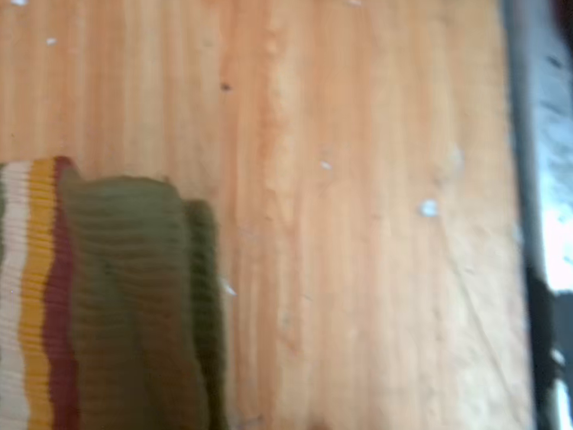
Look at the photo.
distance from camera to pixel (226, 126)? Roughly 11.6 cm from the viewpoint.
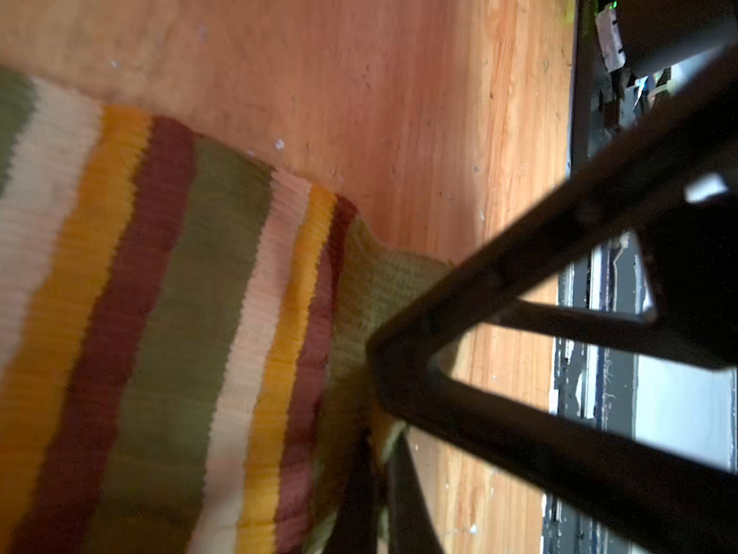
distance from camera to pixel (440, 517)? Roughly 12.6 cm from the viewpoint.
